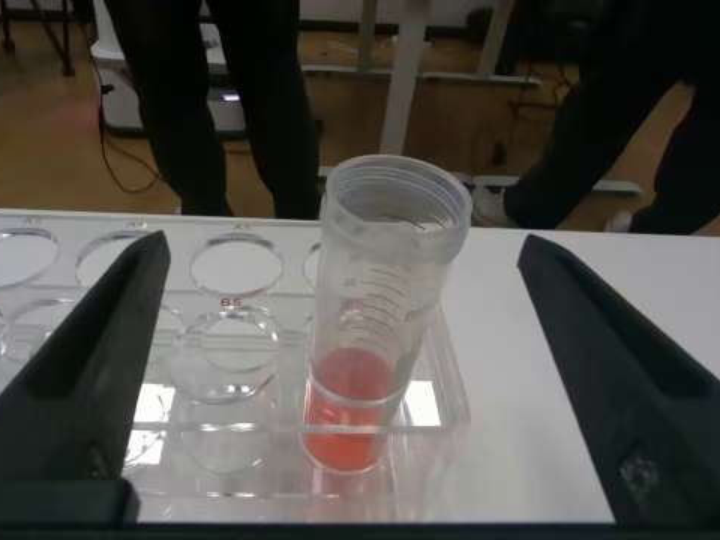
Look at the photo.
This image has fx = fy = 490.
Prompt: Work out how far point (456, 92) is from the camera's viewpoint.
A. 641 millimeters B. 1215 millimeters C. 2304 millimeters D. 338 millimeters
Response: C.

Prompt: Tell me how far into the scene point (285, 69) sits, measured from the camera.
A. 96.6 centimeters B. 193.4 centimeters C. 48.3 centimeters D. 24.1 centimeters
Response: A.

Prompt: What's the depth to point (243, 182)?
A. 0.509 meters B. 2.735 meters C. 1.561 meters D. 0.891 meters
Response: C.

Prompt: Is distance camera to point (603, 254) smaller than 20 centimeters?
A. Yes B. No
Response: B.

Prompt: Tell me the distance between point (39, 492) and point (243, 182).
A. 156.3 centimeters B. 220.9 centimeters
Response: A.

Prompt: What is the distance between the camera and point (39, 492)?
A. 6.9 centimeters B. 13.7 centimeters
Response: A.

